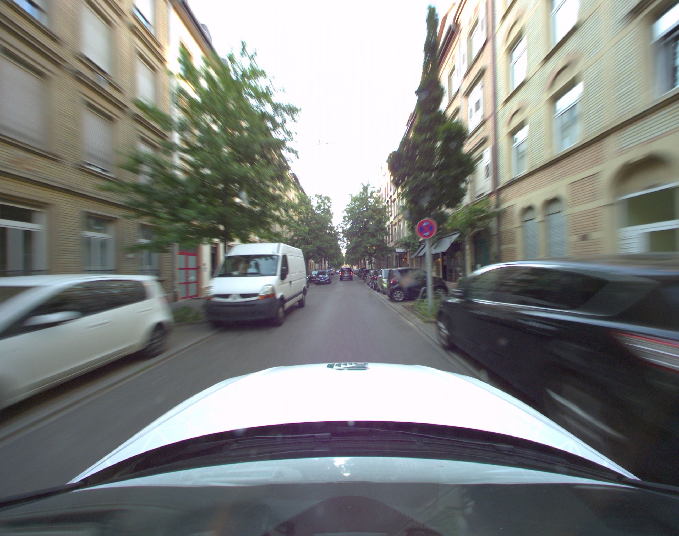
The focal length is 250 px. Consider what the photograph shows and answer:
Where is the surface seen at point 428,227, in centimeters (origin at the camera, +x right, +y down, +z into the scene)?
(254, -118, 765)

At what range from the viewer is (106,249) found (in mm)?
9386

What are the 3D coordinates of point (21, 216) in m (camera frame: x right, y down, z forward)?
(-9.86, -1.52, 7.75)

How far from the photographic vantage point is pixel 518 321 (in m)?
2.60

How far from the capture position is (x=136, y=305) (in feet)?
14.2

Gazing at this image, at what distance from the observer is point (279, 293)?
6983mm

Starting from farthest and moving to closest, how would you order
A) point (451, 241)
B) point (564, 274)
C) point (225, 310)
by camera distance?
point (451, 241) → point (225, 310) → point (564, 274)

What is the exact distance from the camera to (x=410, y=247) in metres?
22.9

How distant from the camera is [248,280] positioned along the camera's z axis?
682 centimetres

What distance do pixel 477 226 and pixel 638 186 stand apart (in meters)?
5.49

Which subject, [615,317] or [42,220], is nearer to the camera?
[615,317]

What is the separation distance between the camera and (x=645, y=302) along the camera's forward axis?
5.42 ft

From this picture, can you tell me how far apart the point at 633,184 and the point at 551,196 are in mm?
2110

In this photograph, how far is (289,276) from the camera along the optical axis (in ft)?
26.9

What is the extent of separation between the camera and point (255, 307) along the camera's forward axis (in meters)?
6.43

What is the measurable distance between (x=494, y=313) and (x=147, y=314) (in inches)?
217

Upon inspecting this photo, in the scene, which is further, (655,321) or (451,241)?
(451,241)

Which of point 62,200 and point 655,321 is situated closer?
point 655,321

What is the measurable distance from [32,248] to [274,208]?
24.6 feet

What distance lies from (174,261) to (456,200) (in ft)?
41.1

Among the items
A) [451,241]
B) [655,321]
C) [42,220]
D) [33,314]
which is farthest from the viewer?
[451,241]

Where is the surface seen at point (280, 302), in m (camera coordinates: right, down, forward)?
(-1.75, 0.98, 7.00)

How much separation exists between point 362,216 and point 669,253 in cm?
2710
